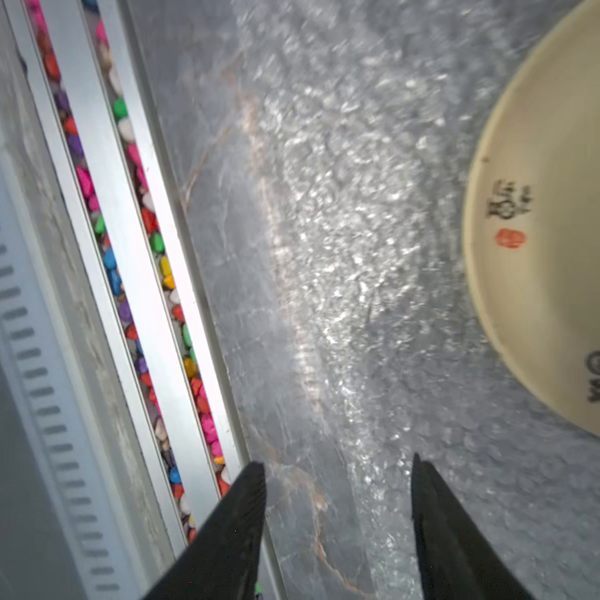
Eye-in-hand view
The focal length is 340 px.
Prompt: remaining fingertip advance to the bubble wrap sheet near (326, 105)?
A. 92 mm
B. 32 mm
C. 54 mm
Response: A.

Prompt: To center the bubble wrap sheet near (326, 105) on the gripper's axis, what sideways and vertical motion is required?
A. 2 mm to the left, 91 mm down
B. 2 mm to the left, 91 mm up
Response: B.

